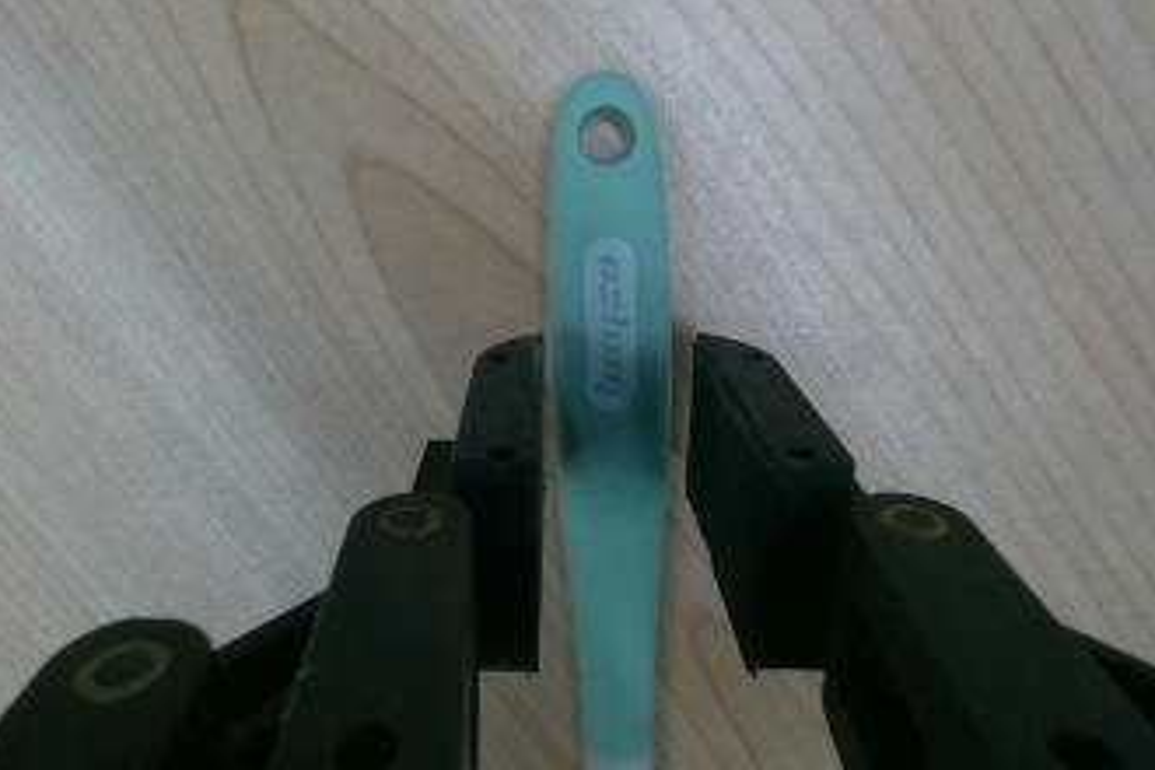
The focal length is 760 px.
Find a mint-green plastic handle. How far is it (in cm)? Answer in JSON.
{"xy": [610, 239], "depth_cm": 10.5}
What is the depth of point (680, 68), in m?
0.108
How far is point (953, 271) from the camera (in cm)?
11.2
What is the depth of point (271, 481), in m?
0.119
